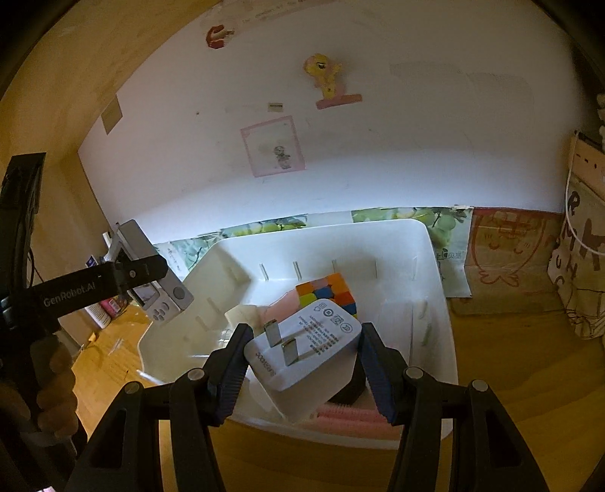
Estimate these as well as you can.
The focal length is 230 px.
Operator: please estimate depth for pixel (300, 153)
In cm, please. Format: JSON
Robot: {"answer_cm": 25.0}
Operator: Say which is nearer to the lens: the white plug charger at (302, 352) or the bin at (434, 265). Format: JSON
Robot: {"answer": "white plug charger"}
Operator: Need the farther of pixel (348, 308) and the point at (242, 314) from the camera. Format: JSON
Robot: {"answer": "point at (242, 314)"}
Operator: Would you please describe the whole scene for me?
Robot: A black gripper holds a white plug charger with metal prongs over a white plastic bin on a wooden table. Inside the bin are a colourful cube and some pinkish items. Behind it is a pale wall with a few stickers, and a hand is visible at the left edge.
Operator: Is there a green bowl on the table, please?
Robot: No, there isn't.
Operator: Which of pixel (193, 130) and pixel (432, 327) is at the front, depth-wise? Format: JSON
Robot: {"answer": "pixel (432, 327)"}
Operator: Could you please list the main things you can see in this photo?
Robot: White bin, plug charger, colourful cube, gripper, stickers, wooden table
